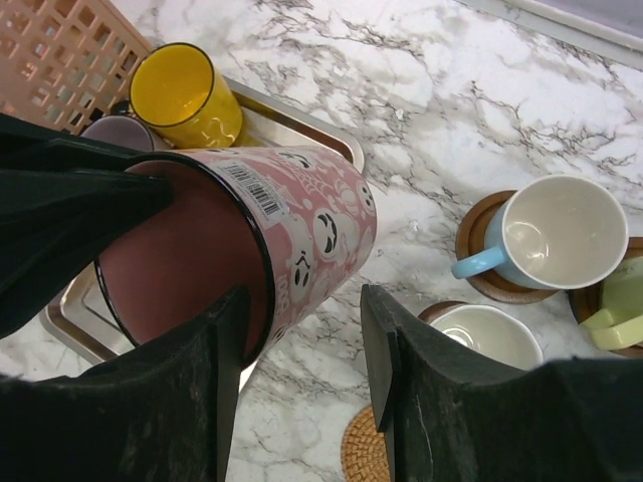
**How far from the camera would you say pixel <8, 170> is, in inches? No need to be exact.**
4 in

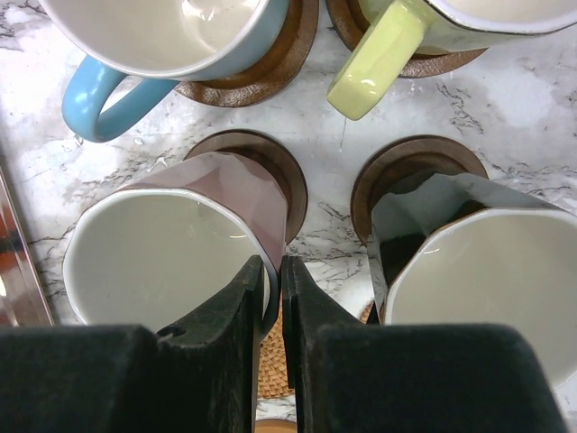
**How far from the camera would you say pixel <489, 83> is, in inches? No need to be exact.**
8 in

